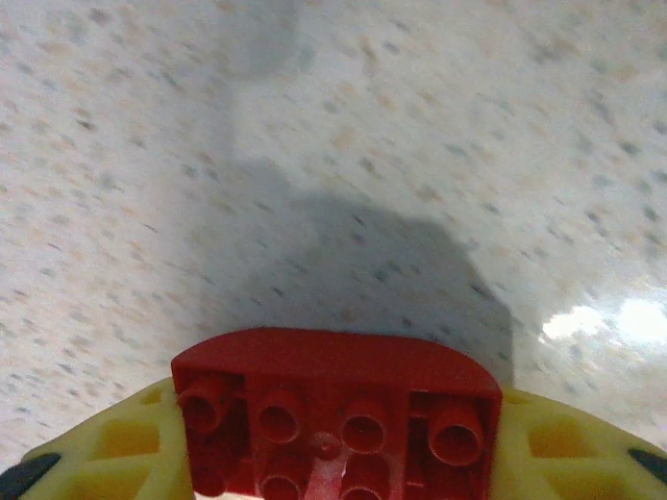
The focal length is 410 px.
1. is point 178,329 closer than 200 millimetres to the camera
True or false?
true
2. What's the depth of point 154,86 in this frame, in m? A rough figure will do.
roughly 0.09 metres
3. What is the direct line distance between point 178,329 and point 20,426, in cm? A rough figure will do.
roughly 6 centimetres
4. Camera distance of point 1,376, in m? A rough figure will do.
roughly 0.11 metres
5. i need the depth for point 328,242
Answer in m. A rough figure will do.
roughly 0.09 metres
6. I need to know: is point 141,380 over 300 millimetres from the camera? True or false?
false
